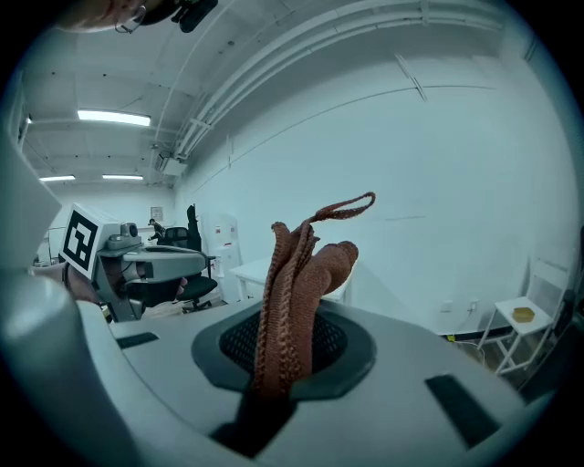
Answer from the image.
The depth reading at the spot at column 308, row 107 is 1.2 m.
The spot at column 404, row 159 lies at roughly 0.8 m from the camera.
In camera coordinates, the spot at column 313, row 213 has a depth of 1.3 m.
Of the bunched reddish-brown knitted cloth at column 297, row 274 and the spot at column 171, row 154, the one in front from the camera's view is the bunched reddish-brown knitted cloth at column 297, row 274.
